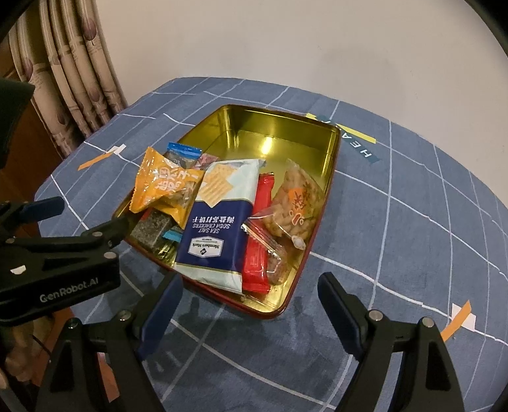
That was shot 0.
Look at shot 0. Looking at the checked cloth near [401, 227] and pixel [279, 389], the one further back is the checked cloth near [401, 227].
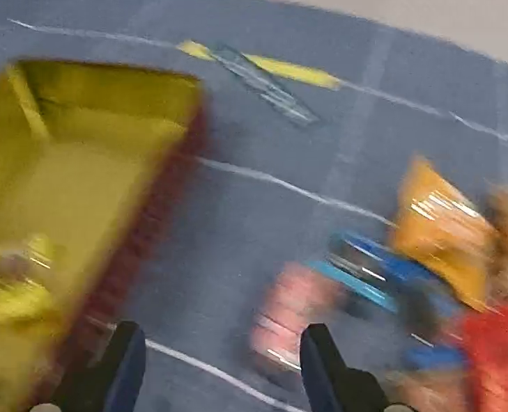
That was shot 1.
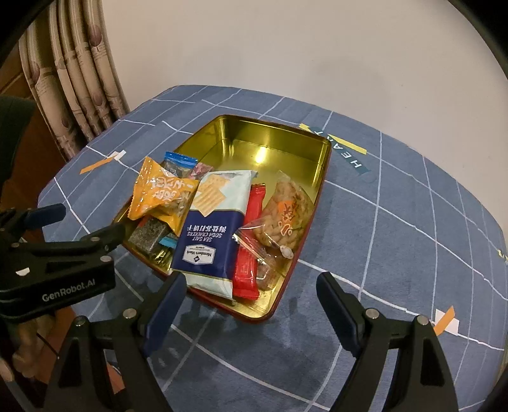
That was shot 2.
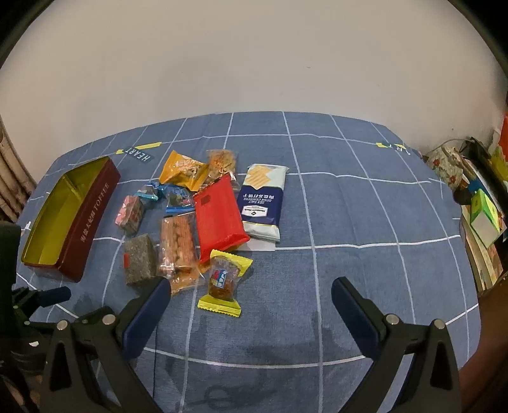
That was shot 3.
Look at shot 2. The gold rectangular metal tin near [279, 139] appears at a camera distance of 26.5 centimetres.
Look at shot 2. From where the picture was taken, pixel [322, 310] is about 16.1 centimetres away.
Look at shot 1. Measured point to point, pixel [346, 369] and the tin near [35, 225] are 23.0 centimetres apart.
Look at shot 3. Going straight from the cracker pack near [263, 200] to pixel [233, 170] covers 7.7 centimetres.
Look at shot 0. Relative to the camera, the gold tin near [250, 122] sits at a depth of 28.3 centimetres.
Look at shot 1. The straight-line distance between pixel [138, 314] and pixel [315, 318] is 9.4 centimetres.
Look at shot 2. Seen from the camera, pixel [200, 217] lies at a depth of 17.0 centimetres.
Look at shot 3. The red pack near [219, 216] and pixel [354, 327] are 17.5 centimetres apart.
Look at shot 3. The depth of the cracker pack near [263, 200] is 23.6 centimetres.
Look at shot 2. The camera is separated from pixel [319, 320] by 15.5 centimetres.
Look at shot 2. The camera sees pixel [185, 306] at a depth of 16.5 centimetres.
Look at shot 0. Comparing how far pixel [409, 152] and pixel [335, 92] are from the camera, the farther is pixel [335, 92].
